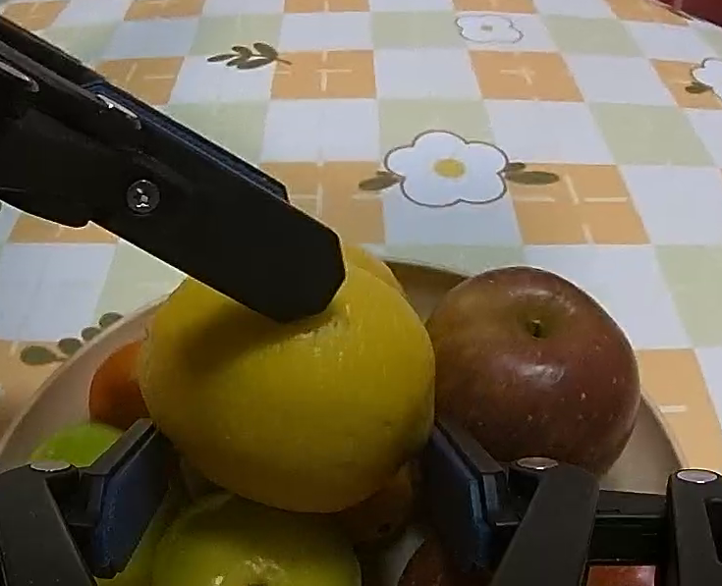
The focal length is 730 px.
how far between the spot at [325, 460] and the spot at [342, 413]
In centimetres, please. 0.9 centimetres
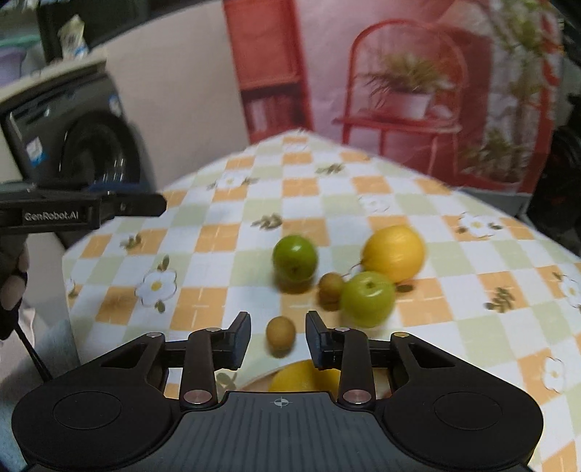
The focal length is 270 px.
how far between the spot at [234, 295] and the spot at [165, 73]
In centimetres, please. 113.1 centimetres
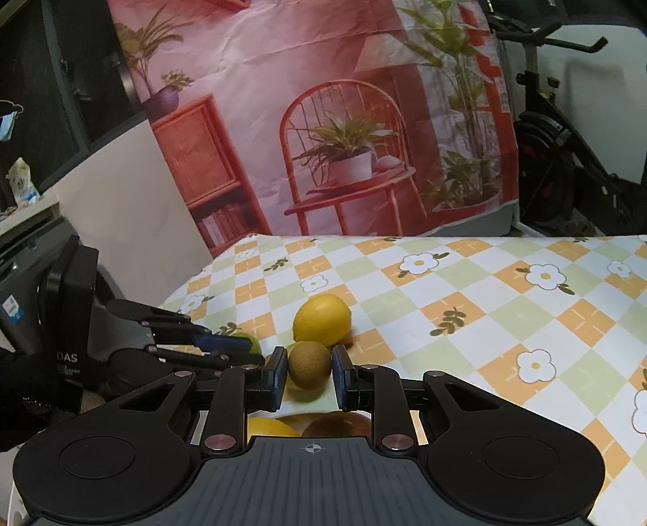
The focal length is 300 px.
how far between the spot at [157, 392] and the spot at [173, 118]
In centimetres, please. 89.4 centimetres
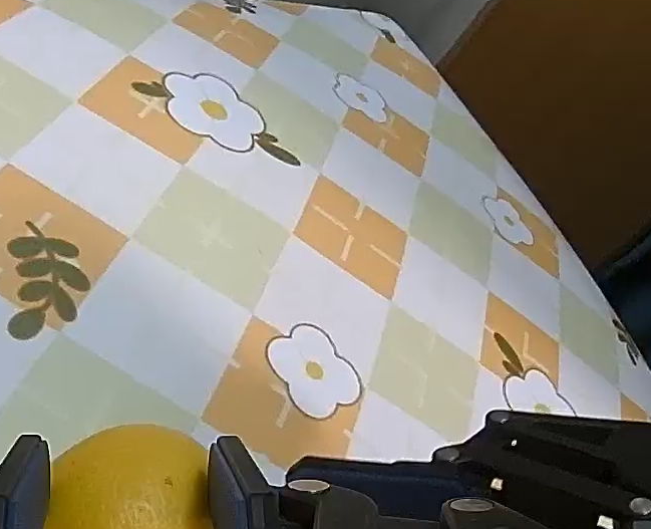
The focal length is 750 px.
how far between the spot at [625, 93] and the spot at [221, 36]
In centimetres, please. 53.8 centimetres
